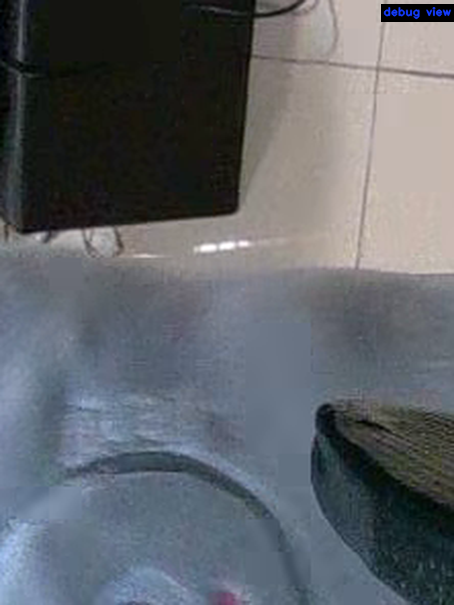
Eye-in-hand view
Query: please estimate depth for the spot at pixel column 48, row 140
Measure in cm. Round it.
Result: 89 cm.
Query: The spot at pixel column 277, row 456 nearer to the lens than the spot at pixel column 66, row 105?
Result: Yes.
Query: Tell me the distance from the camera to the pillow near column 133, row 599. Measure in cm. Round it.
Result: 18 cm.
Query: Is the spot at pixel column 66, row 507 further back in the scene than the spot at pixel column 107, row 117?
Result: No.
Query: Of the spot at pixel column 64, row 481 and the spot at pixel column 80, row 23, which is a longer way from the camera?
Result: The spot at pixel column 80, row 23.
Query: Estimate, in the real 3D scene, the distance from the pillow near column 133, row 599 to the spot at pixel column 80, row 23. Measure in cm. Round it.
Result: 78 cm.
